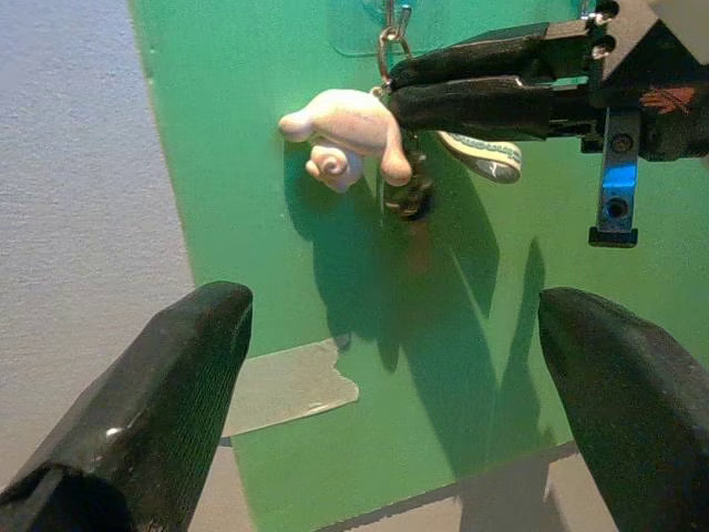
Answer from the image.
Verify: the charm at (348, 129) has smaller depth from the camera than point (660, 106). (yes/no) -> no
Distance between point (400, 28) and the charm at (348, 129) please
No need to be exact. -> 0.06 m
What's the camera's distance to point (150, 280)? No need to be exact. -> 0.19 m
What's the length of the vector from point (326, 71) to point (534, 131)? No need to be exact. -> 0.09 m
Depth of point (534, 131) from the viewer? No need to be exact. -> 0.14 m
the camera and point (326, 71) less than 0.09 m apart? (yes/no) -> no
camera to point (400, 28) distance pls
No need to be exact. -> 0.18 m
